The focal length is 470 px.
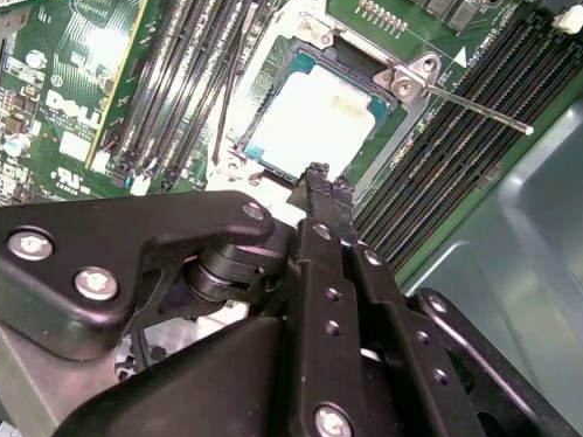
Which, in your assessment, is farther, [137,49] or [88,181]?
[88,181]

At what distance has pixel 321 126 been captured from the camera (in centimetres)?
20.5

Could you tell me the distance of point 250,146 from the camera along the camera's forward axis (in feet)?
0.698

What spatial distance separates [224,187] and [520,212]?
0.137 m

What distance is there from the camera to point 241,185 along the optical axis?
0.735ft

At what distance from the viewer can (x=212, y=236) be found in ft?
0.329

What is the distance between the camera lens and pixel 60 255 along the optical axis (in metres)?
0.071

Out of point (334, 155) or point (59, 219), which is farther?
point (334, 155)

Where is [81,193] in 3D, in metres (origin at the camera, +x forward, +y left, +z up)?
(0.238, 0.109, 0.013)

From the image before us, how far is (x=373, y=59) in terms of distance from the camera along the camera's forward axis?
19.5 centimetres

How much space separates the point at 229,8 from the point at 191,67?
0.029m

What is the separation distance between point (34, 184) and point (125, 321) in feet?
0.657

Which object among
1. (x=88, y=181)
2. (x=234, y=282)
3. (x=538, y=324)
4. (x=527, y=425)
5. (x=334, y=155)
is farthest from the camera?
(x=88, y=181)

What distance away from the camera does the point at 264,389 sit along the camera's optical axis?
7.1 cm

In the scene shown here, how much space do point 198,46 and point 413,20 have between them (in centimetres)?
8.8

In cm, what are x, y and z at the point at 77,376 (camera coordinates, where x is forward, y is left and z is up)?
(6.6, 3.2, -2.3)

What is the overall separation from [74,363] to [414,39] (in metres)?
0.176

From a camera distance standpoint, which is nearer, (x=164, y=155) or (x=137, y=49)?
(x=137, y=49)

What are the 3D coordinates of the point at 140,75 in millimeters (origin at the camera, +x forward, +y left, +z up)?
(196, 64, 61)

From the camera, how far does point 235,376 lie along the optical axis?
7.0 cm

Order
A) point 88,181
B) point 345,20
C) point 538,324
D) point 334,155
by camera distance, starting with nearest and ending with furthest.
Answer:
point 538,324, point 345,20, point 334,155, point 88,181

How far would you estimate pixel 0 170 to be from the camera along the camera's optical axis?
232mm

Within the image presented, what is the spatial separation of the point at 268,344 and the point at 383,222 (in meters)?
0.163
